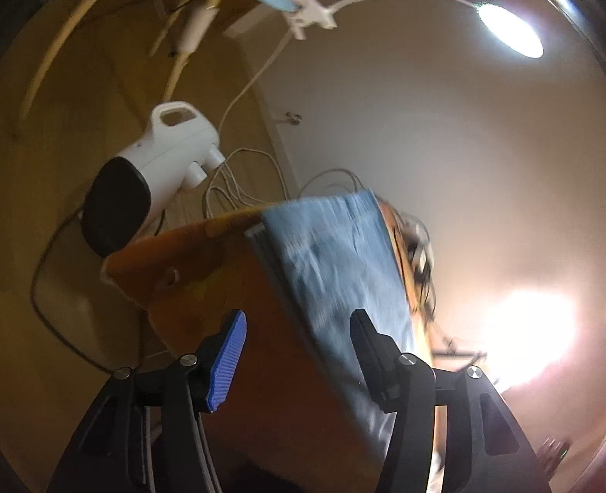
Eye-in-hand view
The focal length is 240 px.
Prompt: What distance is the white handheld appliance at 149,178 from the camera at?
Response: About 0.167 meters

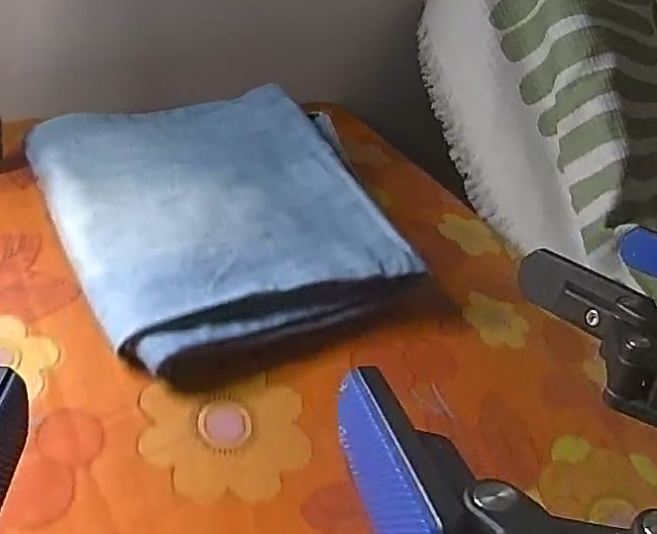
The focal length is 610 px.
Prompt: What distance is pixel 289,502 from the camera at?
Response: About 0.292 meters

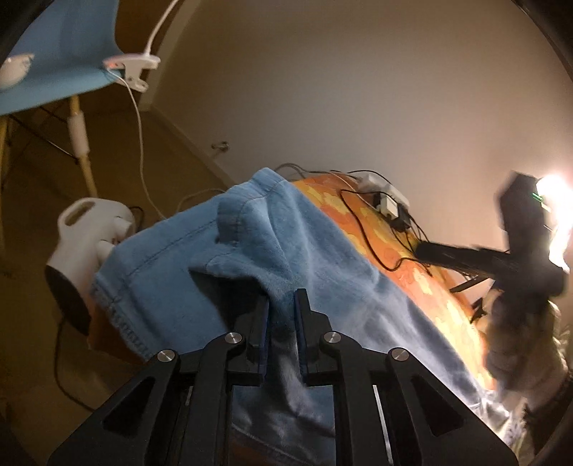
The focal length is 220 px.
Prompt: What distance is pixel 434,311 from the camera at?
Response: About 0.294 meters

